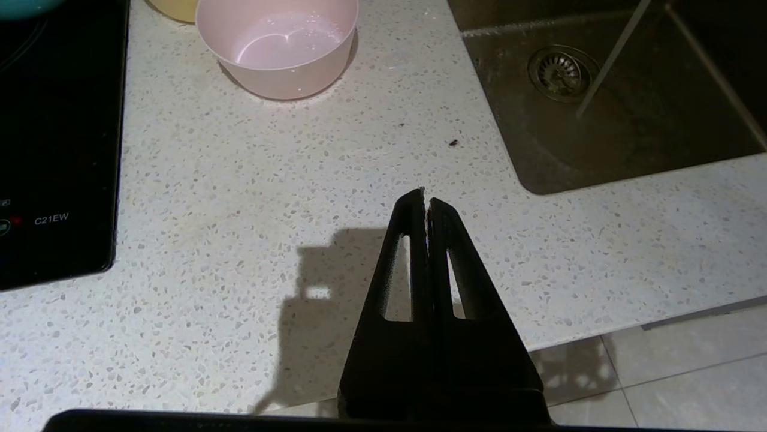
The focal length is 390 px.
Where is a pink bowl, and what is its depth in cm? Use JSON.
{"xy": [279, 45], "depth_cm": 33.9}
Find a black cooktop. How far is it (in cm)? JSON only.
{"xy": [54, 137], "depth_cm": 29.5}
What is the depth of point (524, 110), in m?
0.578
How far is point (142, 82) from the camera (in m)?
0.324
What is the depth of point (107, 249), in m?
0.263
